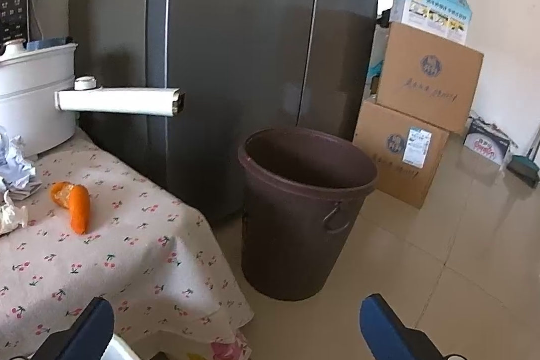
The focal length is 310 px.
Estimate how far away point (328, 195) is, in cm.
43.9
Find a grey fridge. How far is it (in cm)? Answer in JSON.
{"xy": [233, 33], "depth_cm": 51.0}
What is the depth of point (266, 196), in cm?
48.8
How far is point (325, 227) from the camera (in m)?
0.490
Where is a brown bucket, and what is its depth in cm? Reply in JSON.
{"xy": [304, 213], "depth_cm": 47.1}
